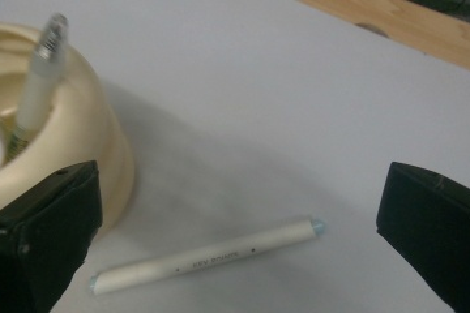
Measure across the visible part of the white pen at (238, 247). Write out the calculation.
Physical span ≈ 14.9 cm
Opposite edges: (90, 286), (324, 226)
Apparent span = √((324 − 90)² + (286 − 226)²) = 242 px
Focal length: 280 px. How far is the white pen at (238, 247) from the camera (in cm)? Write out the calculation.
Depth = focal length × physical span ÷ apparent span = 280 × 14.9 ÷ 242 = 17.2 cm
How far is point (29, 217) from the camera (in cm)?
5.9
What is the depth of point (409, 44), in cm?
29.1
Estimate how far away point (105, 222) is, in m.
0.165
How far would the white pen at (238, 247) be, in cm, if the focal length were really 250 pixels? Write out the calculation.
Depth = focal length × physical span ÷ apparent span = 250 × 14.9 ÷ 242 = 15.4 cm
